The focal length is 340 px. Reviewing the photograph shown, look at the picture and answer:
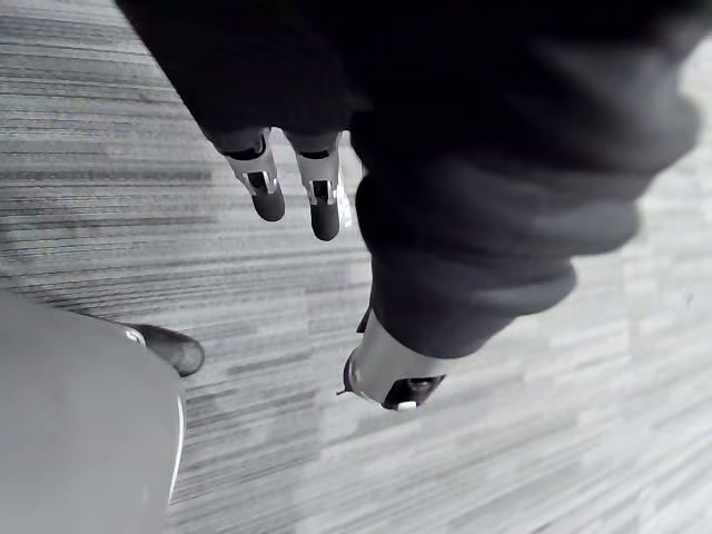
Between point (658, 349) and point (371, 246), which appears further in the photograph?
point (658, 349)

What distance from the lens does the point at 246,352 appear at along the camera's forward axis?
22.92 inches

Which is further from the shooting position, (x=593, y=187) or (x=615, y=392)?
(x=615, y=392)

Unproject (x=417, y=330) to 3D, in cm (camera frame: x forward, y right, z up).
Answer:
(10.1, 1.6, -1.6)

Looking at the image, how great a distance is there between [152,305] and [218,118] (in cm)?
52.5

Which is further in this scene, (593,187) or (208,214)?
(208,214)

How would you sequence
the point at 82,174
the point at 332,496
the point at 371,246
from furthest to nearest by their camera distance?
the point at 332,496 > the point at 82,174 > the point at 371,246

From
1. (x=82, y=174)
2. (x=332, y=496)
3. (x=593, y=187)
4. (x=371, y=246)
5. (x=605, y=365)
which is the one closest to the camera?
(x=593, y=187)

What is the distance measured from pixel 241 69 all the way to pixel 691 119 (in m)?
0.093

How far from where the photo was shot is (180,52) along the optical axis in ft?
0.250

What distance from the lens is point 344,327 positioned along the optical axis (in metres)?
0.653

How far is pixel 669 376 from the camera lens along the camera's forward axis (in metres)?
1.143

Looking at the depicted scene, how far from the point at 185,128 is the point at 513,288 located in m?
0.612

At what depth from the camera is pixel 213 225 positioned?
0.561m

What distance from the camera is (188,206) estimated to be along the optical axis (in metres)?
0.547

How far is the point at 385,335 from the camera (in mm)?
115

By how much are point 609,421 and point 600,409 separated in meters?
0.063

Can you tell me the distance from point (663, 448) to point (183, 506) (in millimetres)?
1460

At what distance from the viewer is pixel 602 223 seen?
2.91 inches

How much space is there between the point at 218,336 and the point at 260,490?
285mm

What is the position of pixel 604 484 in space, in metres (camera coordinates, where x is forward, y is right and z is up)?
(0.987, 0.703, -0.610)

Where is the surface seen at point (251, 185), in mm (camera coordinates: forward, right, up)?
(187, -64, 52)

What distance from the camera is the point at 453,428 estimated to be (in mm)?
743
